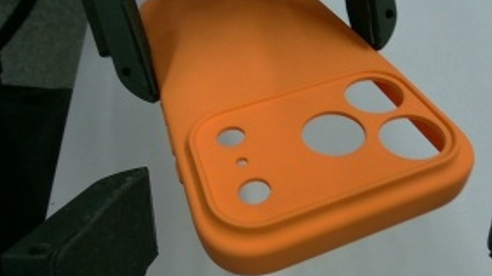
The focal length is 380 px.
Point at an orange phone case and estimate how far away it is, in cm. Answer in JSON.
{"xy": [261, 59], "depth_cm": 13.0}
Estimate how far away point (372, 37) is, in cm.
13.3
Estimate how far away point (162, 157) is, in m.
0.228
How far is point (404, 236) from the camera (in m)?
0.245
